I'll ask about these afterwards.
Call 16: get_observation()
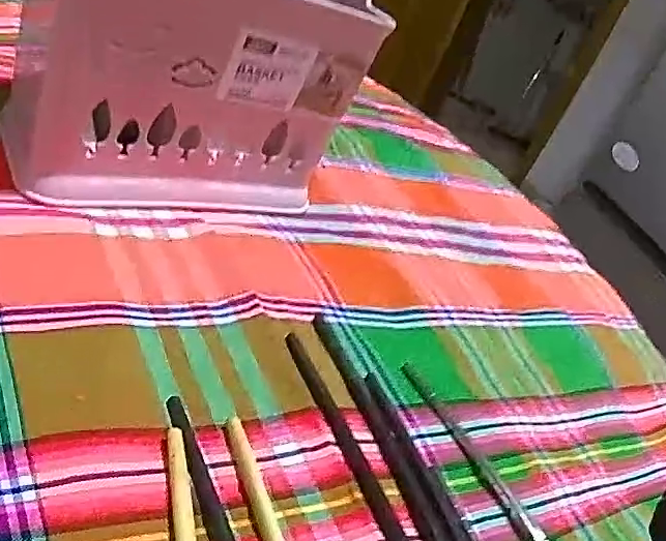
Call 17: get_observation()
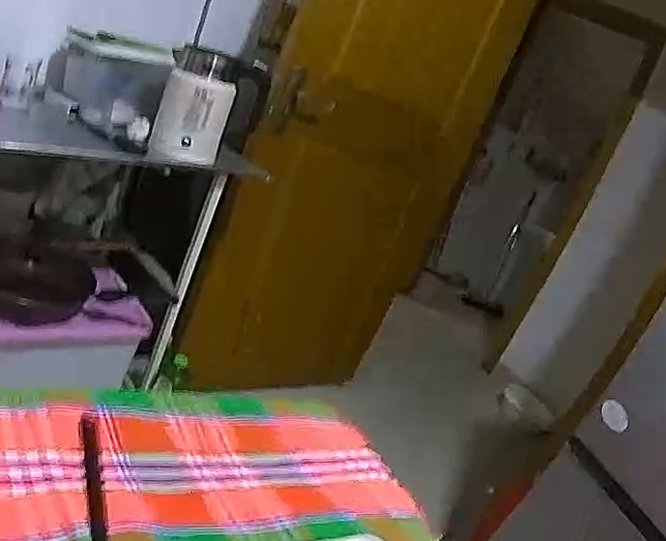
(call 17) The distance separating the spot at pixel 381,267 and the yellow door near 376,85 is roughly 658 mm.
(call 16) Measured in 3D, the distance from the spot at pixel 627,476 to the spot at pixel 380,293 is 150 mm.
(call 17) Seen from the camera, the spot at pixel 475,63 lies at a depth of 1897 mm.
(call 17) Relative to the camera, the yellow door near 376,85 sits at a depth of 1677 mm.
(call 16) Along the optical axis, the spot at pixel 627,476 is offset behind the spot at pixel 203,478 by 110 mm.
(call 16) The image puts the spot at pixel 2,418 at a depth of 157 mm.
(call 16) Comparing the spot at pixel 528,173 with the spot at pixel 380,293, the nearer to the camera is the spot at pixel 380,293.
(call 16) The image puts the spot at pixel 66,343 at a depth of 189 mm.
